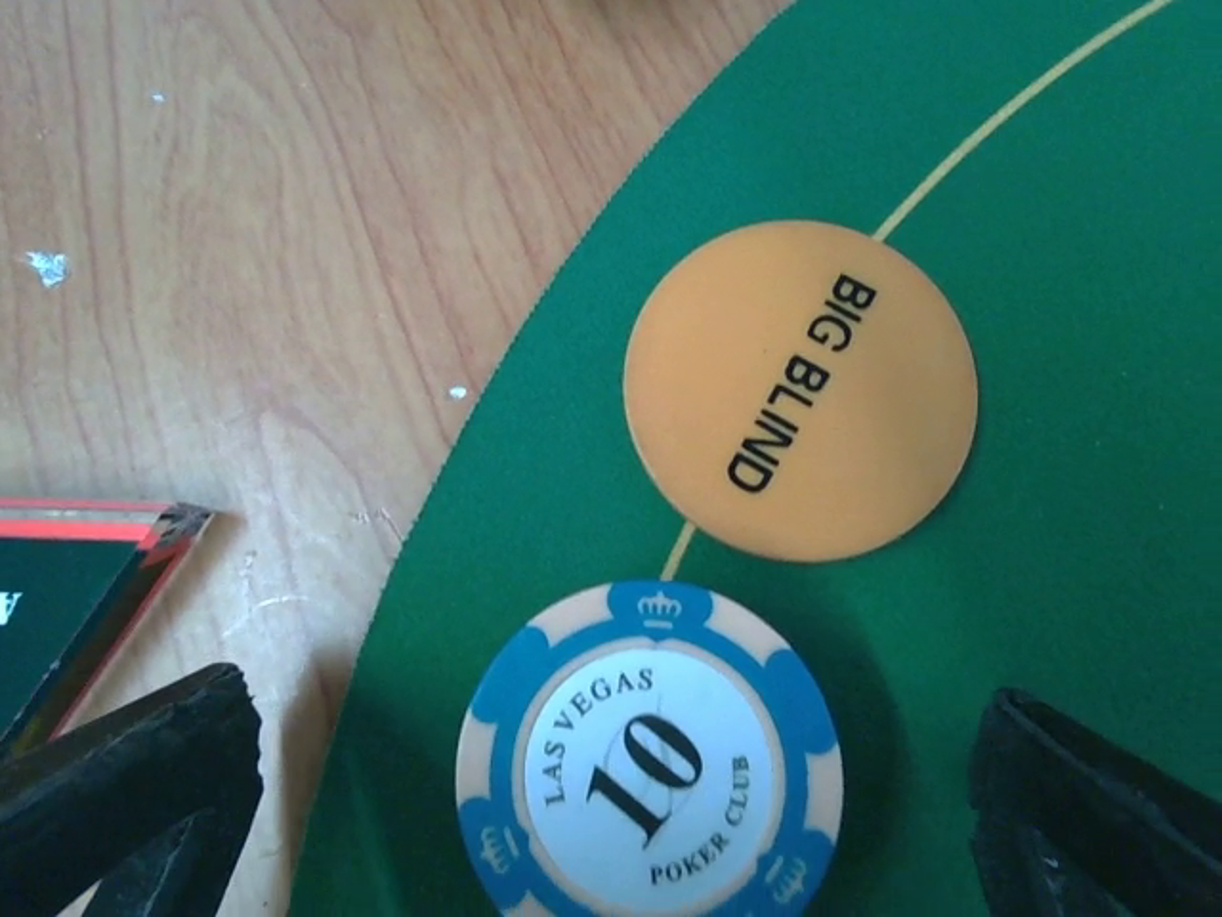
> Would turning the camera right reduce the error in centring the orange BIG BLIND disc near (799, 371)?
yes
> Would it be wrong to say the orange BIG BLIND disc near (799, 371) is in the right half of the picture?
no
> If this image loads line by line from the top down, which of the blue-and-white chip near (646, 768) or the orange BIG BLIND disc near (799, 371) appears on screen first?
the orange BIG BLIND disc
